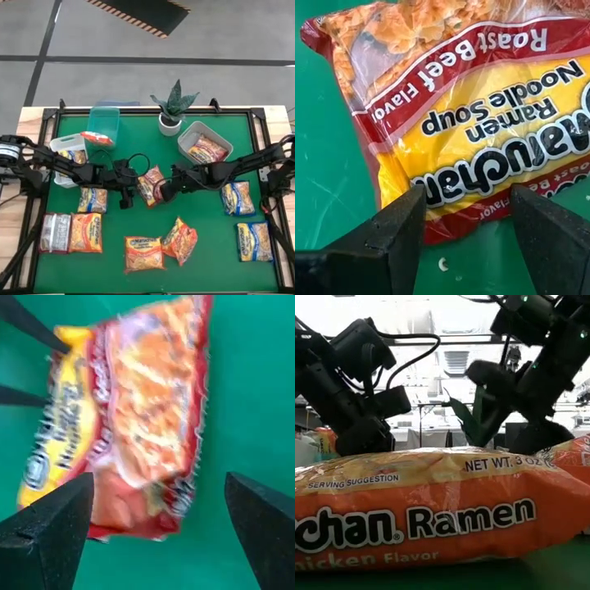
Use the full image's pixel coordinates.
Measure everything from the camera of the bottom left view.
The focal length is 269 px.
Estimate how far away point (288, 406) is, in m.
0.137
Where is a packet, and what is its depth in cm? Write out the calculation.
Position in the image: (125, 418)
Edges: (99, 539), (133, 311)
Apparent size = sqrt((133 - 99)**2 + (539 - 311)**2) = 231 px
Real size ~ 12.0 cm
Distance = focal length * real size / apparent size = 269 * 12.0 / 231 = 14.0 cm
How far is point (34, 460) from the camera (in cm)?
15.7
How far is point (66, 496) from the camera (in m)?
0.081
